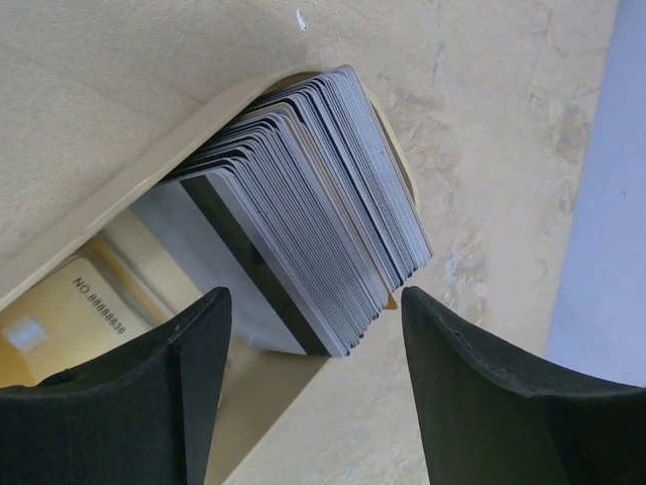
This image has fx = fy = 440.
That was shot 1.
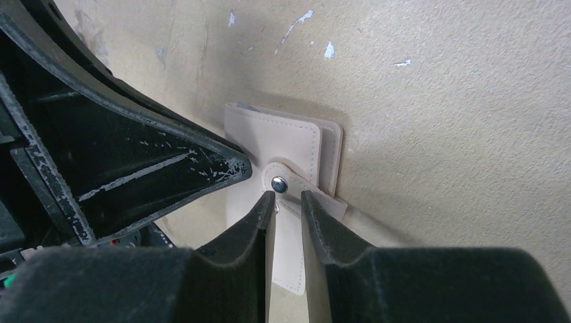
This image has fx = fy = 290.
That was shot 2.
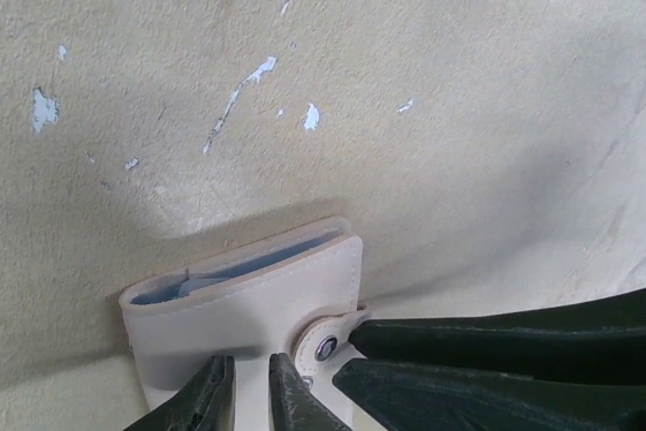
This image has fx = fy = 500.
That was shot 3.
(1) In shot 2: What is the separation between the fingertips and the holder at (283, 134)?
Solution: about 0.032 m
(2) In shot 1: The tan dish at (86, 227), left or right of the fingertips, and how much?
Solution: left: 0.062 m
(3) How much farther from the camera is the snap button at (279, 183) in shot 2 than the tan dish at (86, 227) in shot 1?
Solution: 0.041 m
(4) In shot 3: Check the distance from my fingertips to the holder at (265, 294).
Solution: about 0.022 m
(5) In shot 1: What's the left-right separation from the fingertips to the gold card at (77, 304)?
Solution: left: 0.078 m
